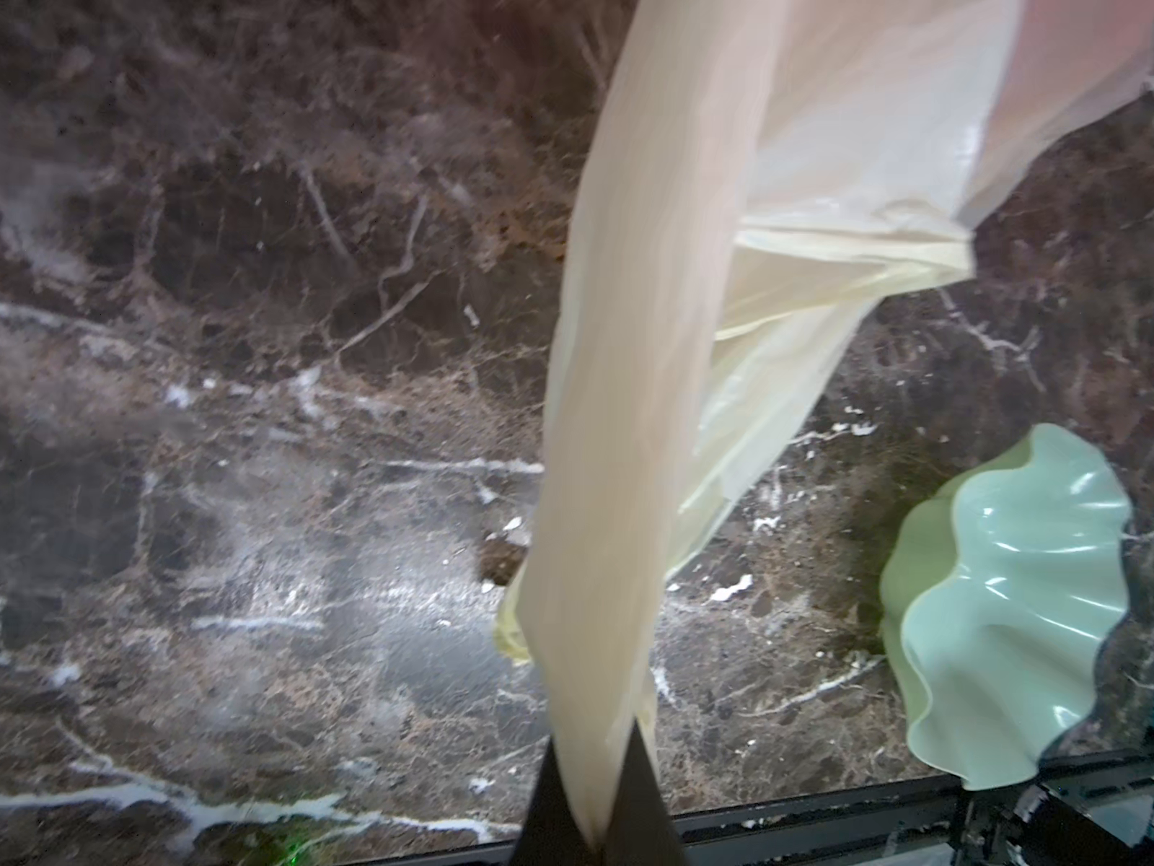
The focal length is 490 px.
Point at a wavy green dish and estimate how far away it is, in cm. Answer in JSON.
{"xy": [1005, 587], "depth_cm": 38.0}
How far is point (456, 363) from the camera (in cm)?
21.9
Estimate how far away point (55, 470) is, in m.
0.172
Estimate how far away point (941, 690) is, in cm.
35.6
